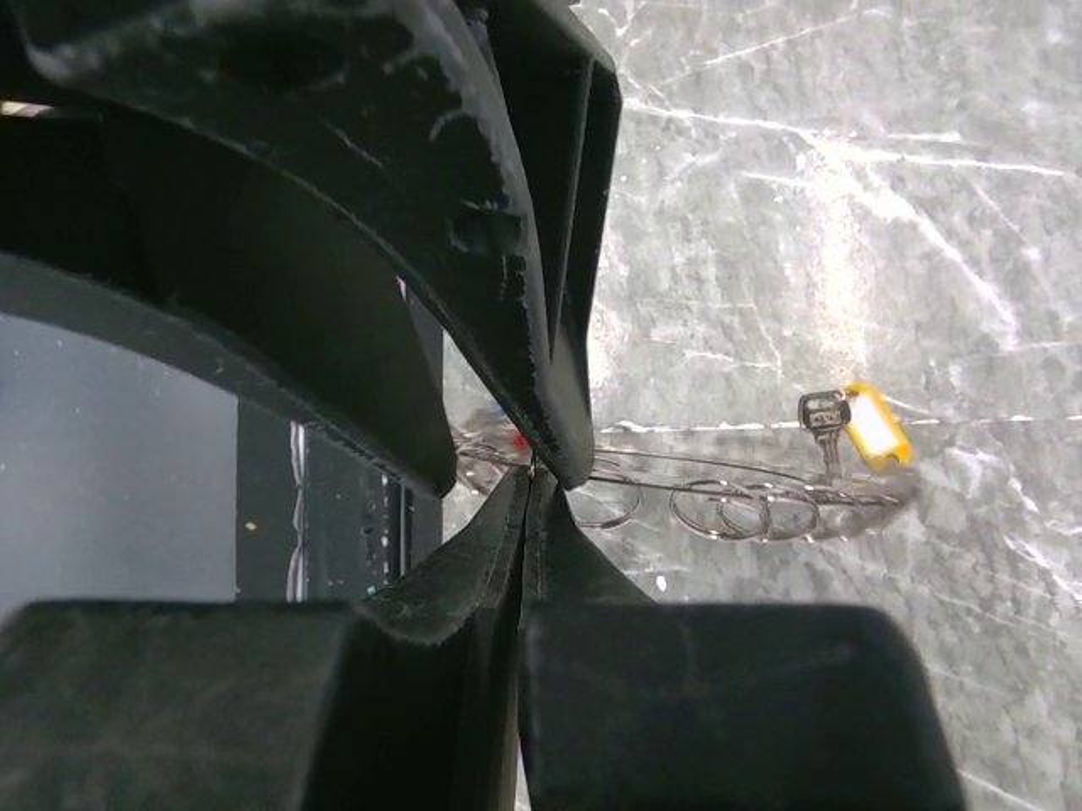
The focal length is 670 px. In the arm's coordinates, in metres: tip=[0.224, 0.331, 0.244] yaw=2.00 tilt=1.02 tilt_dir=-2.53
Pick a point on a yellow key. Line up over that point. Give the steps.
Yellow key: pixel (873, 429)
Going straight down, the gripper lands at: (670, 484)
Gap right in the picture: about 0.105 m
Gap up in the picture: about 0.027 m
Picture right, in the arm's axes = (cos(yaw), sin(yaw)) = (cos(2.00), sin(2.00)) = (-0.416, 0.909)
Picture up, in the arm's axes = (-sin(yaw), cos(yaw)) = (-0.909, -0.416)
Move = gap right * picture right + gap up * picture up = 0.105 * (-0.416, 0.909) + 0.027 * (-0.909, -0.416) = (-0.068, 0.084) m
New position = tip + move = (0.224, 0.331) + (-0.068, 0.084) = (0.156, 0.415) m
Distance to move = sqrt((-0.068)^2 + 0.084^2) = 0.108 m
Already lined up (within 0.02 m)? 0.108 >= 0.02, so no
